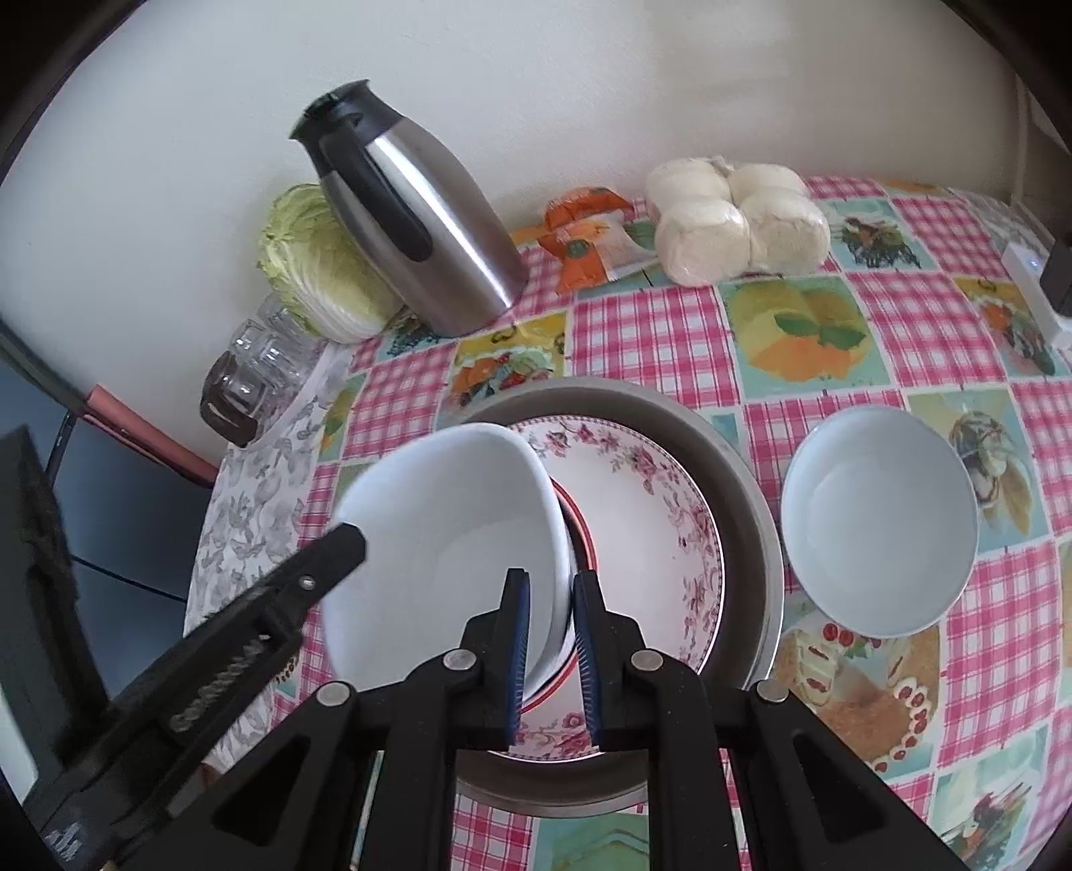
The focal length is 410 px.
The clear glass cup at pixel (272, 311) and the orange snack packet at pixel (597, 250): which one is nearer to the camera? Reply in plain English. The orange snack packet sits closer.
